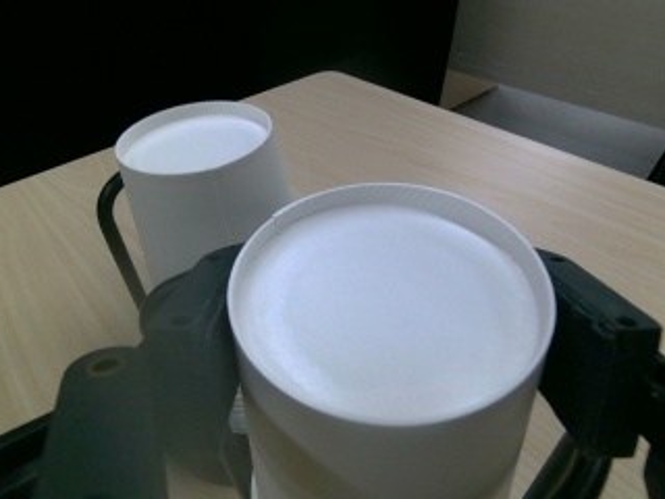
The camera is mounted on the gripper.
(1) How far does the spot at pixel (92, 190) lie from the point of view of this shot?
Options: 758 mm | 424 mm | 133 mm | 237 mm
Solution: 424 mm
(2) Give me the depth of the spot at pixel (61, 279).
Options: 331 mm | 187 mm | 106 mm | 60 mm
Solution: 331 mm
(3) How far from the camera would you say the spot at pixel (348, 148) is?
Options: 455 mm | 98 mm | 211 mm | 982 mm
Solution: 455 mm
